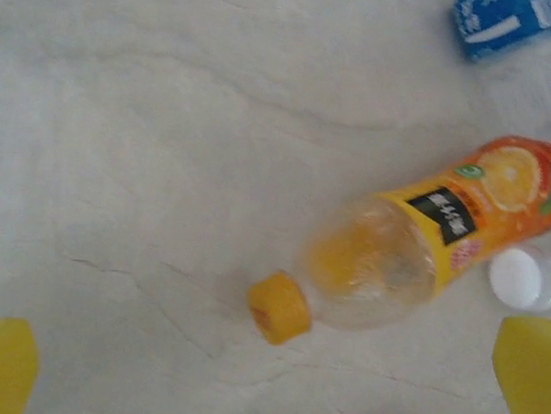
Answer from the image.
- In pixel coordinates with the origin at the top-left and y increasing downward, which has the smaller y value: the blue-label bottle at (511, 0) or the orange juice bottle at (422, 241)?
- the blue-label bottle
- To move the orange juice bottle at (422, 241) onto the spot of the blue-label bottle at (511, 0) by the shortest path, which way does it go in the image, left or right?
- right
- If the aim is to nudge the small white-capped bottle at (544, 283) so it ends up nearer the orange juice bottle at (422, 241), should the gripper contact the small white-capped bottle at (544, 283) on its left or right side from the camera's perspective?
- right
